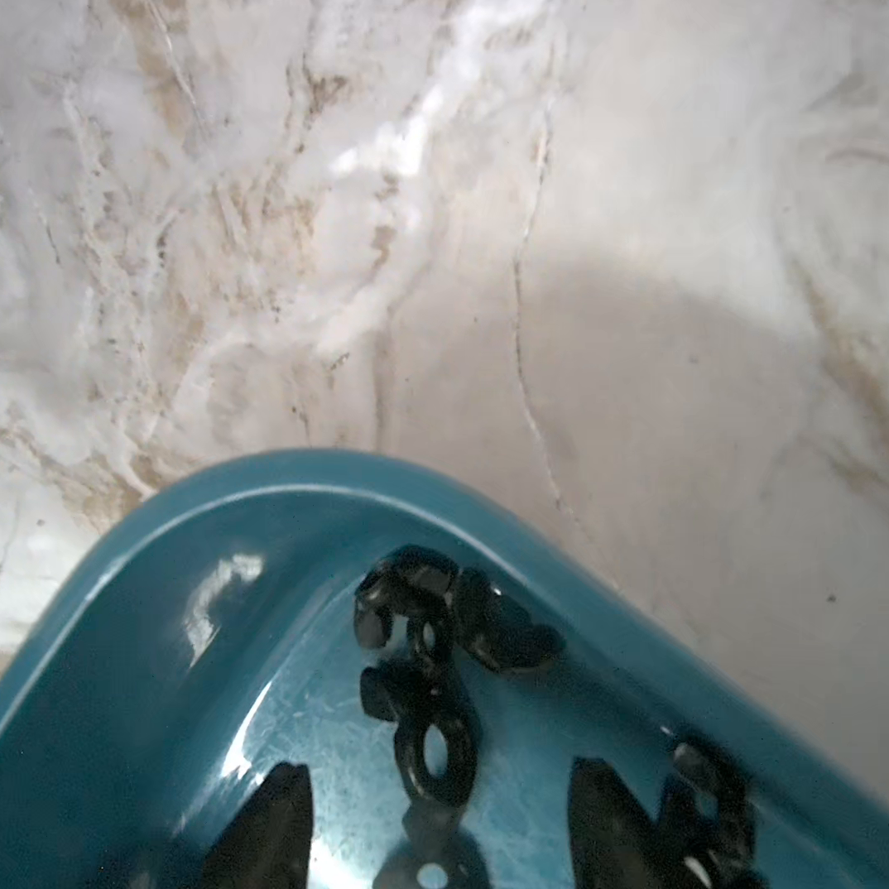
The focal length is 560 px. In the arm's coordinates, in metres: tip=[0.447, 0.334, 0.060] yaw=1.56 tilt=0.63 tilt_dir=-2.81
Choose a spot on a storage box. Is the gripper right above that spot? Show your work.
Storage box: pixel (91, 708)
Where the gripper would land: (480, 730)
Gap right in the image ~ -0.057 m
Gap up in the image ~ 0.012 m
Image right, in the arm's axes = (cos(yaw), sin(yaw)) = (cos(1.56), sin(1.56)) = (0.011, 1.000)
Image up, in the arm's axes = (-sin(yaw), cos(yaw)) = (-1.000, 0.011)
Move = gap right * image right + gap up * image up = -0.057 * (0.011, 1.000) + 0.012 * (-1.000, 0.011) = (-0.013, -0.057) m
New position = tip + move = (0.447, 0.334) + (-0.013, -0.057) = (0.434, 0.277) m
Length of the move = sqrt((-0.013)**2 + (-0.057)**2) = 0.058 m
Lined up (within 0.02 m)? 0.058 >= 0.02, so no
